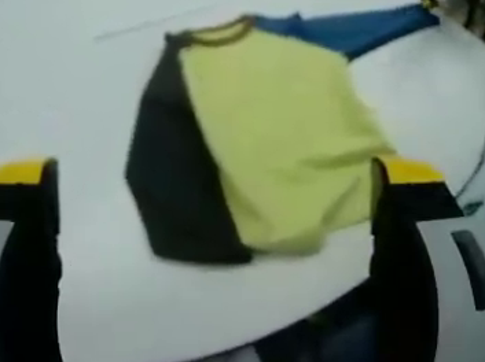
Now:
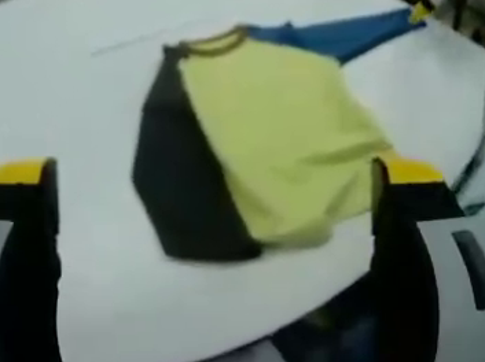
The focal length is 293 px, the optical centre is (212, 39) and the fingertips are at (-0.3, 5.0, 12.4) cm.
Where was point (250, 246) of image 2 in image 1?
[241, 251]
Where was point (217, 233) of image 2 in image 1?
[210, 236]
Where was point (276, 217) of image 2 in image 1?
[269, 225]
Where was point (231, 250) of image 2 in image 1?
[222, 254]
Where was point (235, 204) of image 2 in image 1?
[229, 208]
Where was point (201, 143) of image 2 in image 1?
[197, 140]
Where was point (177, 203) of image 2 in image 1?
[170, 203]
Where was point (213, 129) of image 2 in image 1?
[211, 126]
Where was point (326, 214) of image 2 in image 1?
[322, 223]
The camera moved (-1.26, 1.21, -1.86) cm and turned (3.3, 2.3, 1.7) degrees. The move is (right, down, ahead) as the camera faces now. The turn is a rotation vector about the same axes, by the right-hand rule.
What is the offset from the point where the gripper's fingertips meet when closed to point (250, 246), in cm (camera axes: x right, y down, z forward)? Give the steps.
Same point in image 1: (241, 251)
Lens distortion: too large to triangulate
Depth: about 23.6 cm
Right of the camera: about 3.7 cm
Down from the camera: about 20.6 cm
From the fingertips = (right, down, depth) - fingertips = (3.7, 20.6, 23.6) - (-0.3, 5.0, 12.4) = (4.0, 15.6, 11.2) cm
Between the fingers? no
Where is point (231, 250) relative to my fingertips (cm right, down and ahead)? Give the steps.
Same point in image 1: (222, 254)
Lens distortion: too large to triangulate
Depth: about 23.6 cm
Right of the camera: about 1.9 cm
Down from the camera: about 21.0 cm
From the fingertips = (right, down, depth) - fingertips = (1.9, 21.0, 23.6) - (-0.3, 5.0, 12.4) = (2.2, 16.0, 11.2) cm
Between the fingers? no
